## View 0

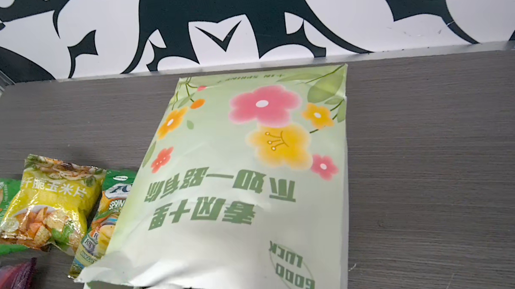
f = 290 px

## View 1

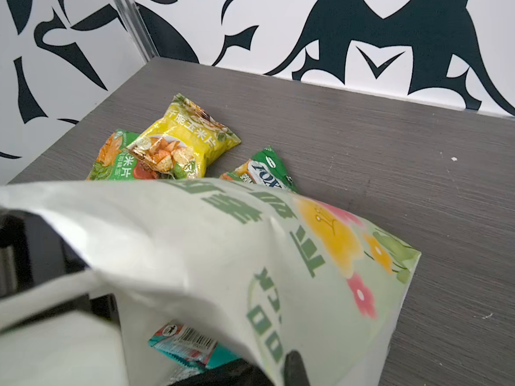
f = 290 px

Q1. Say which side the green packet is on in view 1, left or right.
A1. Left

